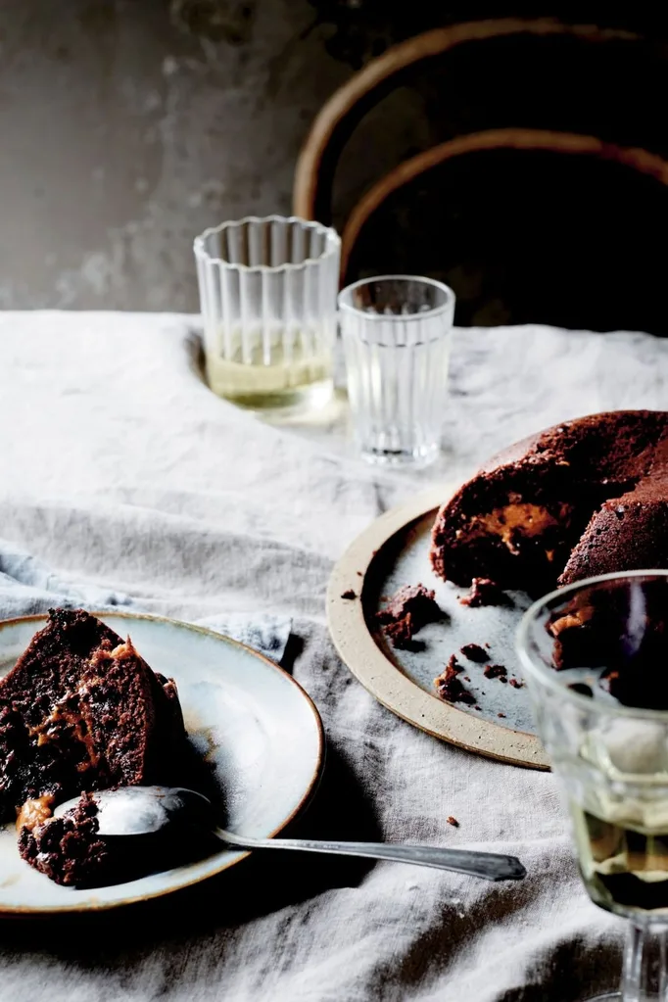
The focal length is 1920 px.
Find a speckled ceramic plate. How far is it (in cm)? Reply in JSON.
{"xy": [436, 642], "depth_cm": 79.9}
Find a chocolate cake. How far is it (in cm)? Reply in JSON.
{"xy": [64, 842], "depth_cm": 64.6}
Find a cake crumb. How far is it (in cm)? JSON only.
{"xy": [408, 613], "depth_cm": 80.6}
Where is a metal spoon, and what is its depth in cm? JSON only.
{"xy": [199, 815], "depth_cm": 65.2}
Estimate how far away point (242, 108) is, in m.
1.39
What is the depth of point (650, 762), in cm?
55.0
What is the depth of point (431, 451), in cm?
96.3
